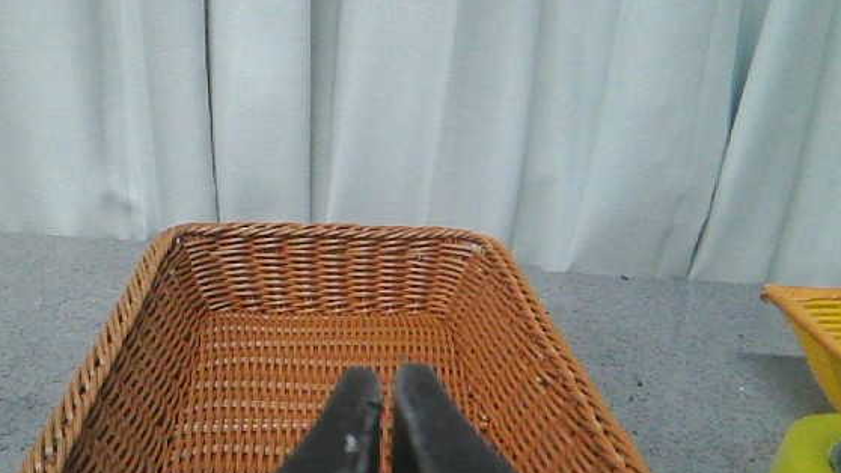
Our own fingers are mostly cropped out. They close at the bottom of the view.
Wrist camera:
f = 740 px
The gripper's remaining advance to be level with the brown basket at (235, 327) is 35 centimeters.
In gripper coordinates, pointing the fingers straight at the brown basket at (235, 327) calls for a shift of 9 centimeters to the left and 15 centimeters down.
